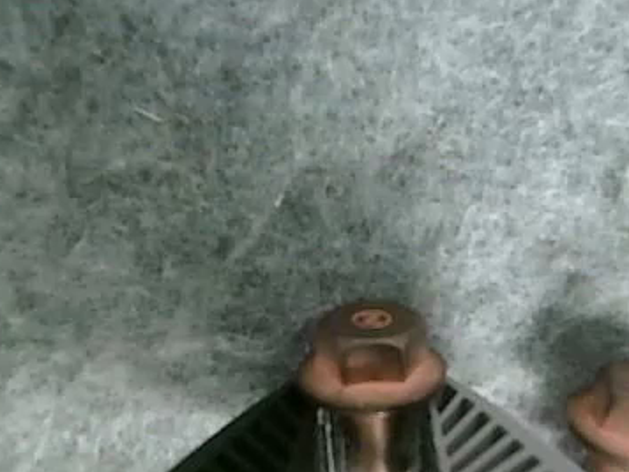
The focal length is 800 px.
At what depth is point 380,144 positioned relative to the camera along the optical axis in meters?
0.10

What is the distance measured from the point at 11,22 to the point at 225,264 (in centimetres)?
3.8

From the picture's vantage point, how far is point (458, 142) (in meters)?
0.10

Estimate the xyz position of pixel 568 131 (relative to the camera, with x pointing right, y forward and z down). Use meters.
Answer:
(0.033, 0.100, -0.013)

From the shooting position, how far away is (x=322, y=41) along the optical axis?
9.9 cm

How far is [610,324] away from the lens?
0.355 ft

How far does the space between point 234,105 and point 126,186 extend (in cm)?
1.7

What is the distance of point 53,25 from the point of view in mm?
100

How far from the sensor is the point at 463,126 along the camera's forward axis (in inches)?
3.98

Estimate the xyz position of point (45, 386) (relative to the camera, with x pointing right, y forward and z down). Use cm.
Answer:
(-3.6, 11.1, 2.0)

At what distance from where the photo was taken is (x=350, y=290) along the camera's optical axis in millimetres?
109

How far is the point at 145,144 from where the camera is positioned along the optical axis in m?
0.10

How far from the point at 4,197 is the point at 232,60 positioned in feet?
0.11

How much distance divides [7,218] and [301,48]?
4.3 centimetres
